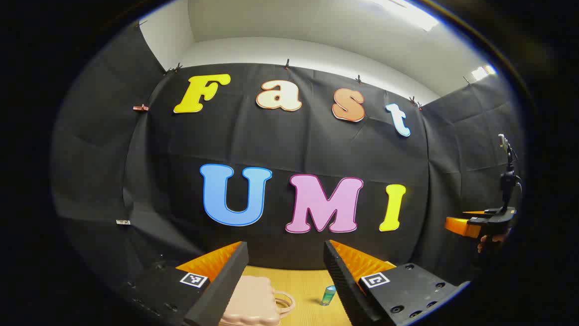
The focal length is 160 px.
Can you tell how far the point at (x=368, y=203) is from the camera?
A. 502 mm
B. 715 mm
B. 715 mm

Can you tell how far the point at (x=285, y=266) is from the camera?
A. 684 mm
B. 173 mm
C. 344 mm
A. 684 mm

Can you tell how far the point at (x=363, y=72) is from the camera?
A. 4110 mm
B. 2715 mm
C. 1793 mm
C. 1793 mm

